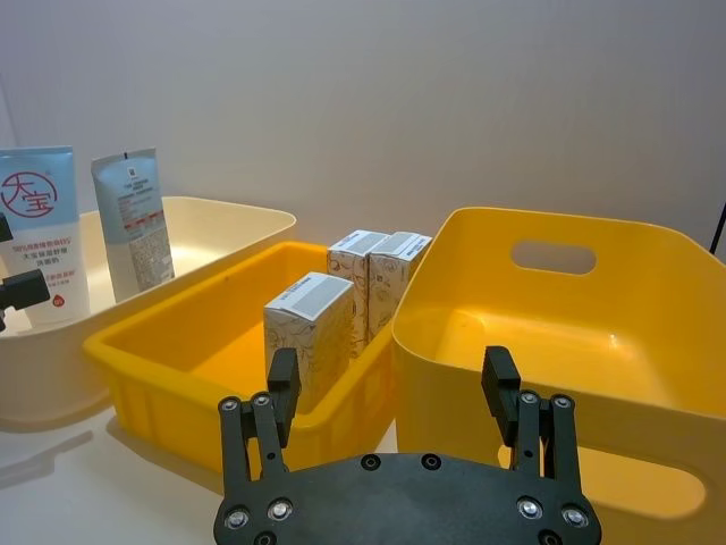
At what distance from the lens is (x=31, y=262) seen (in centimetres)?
38.3

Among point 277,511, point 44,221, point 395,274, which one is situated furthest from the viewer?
point 44,221

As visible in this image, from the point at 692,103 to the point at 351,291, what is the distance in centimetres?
33.8

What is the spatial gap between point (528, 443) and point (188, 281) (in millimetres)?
314

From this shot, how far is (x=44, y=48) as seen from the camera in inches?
25.27

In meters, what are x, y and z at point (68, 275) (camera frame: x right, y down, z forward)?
(-0.268, 0.003, 0.400)

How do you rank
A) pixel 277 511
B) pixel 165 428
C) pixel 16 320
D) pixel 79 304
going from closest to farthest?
pixel 277 511
pixel 165 428
pixel 79 304
pixel 16 320

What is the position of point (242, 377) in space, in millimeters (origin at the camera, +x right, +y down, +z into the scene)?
(-104, 89, 375)

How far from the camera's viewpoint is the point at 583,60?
1.304 feet

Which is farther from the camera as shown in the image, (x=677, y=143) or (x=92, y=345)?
(x=677, y=143)

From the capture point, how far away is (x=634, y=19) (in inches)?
14.68

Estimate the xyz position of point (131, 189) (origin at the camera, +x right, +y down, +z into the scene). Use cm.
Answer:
(-18.2, -6.5, 34.5)

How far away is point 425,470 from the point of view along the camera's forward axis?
0.116 m

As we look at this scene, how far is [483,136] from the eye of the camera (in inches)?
17.87

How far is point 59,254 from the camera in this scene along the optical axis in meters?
0.392

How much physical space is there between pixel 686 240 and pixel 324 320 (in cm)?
31.7

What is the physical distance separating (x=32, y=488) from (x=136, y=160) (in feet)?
0.783

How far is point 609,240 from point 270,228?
1.278 ft

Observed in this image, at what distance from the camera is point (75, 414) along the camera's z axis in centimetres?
31.9

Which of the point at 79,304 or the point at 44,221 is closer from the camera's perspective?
the point at 44,221

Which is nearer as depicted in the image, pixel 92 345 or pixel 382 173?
pixel 92 345

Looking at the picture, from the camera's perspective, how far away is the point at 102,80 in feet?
2.042

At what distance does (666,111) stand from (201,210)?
0.547m
